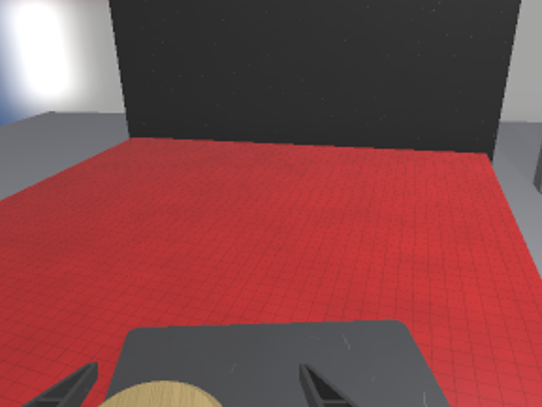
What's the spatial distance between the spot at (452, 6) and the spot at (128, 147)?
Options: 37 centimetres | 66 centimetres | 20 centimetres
66 centimetres
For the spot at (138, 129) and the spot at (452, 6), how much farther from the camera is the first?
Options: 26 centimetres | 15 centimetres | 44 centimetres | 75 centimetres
26 centimetres
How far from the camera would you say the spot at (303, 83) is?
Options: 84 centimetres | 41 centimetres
84 centimetres
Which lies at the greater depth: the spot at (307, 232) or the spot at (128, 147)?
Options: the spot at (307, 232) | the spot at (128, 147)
the spot at (128, 147)
